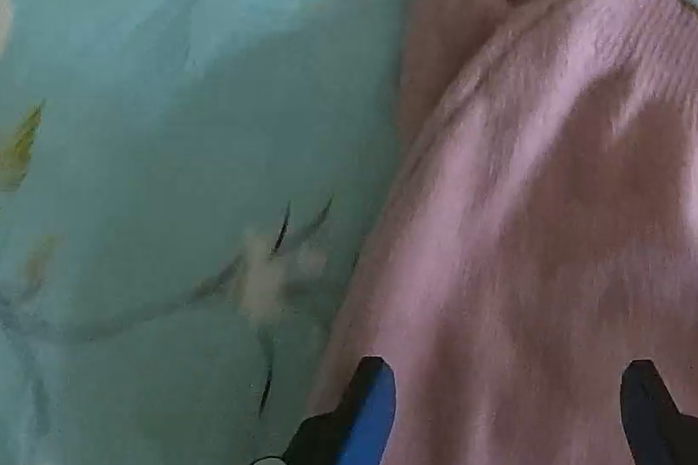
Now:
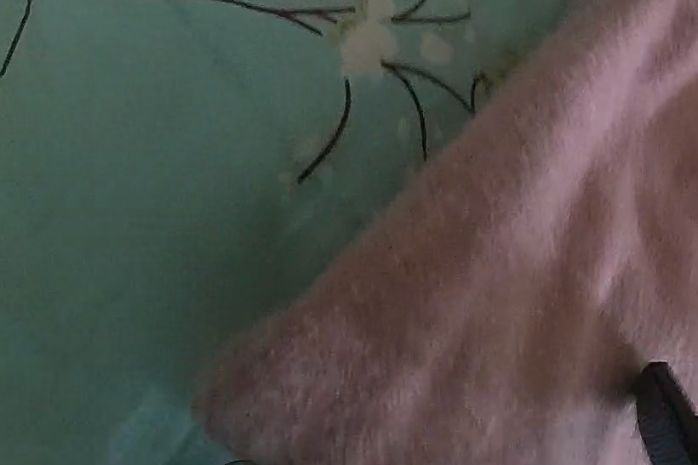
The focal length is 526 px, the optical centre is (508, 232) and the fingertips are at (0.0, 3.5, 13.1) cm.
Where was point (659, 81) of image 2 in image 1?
[494, 196]
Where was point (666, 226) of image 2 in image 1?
[540, 328]
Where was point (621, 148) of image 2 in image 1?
[474, 281]
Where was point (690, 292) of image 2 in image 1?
[579, 373]
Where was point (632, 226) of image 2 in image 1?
[502, 346]
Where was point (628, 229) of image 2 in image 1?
[498, 351]
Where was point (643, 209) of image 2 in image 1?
[511, 324]
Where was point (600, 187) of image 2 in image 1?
[457, 332]
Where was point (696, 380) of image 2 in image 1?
[611, 436]
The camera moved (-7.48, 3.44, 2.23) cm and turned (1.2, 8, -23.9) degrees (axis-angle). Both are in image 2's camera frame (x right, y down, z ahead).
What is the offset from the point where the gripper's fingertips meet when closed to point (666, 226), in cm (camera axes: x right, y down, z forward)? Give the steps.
In image 1: (540, 328)
Lens distortion: small
Corrected for the turn = (540, 328) rotated by (-1.2, -8, 23.9) degrees = (424, 329)
Disparity in x = 424 - 666 = -242 px
Pixels from centre = 424 - 508 = -84 px
Depth = (focal length * move right - pixels from centre * move ahead) / disparity = (526 * (-7.48) - (-84) * 2.23) / (-242) = (-3934.48 - (-187.32)) / (-242) = -3747.16 / (-242) = 15.5 cm
Right of the camera = (x - centre x) * depth / focal length = (666 - 508) * 15.5 / 526 = 4.7 cm
Down from the camera = (y - centre y) * depth / focal length = (226 - 232) * 15.5 / 526 = -0.2 cm
Offset = (right, down, depth) - fingertips = (4.7, -0.2, 15.5) - (0.0, 3.5, 13.1) = (4.7, -3.7, 2.4) cm
If I closed now, would that point be between the fingertips? no
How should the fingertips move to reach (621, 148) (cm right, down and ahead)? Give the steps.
In image 1: (474, 281)
Lens distortion: small
Corrected for the turn = (474, 281) rotated by (-1.2, -8, 23.9) degrees = (381, 259)
Disparity in x = 381 - 621 = -240 px
Pixels from centre = 381 - 508 = -127 px
Depth = (focal length * move right - pixels from centre * move ahead) / disparity = (526 * (-7.48) - (-127) * 2.23) / (-240) = (-3934.48 - (-283.21)) / (-240) = -3651.27 / (-240) = 15.2 cm
Right of the camera = (x - centre x) * depth / focal length = (621 - 508) * 15.2 / 526 = 3.3 cm
Down from the camera = (y - centre y) * depth / focal length = (148 - 232) * 15.2 / 526 = -2.4 cm
Offset = (right, down, depth) - fingertips = (3.3, -2.4, 15.2) - (0.0, 3.5, 13.1) = (3.3, -5.9, 2.1) cm
If I closed now, would that point be between the fingertips? no
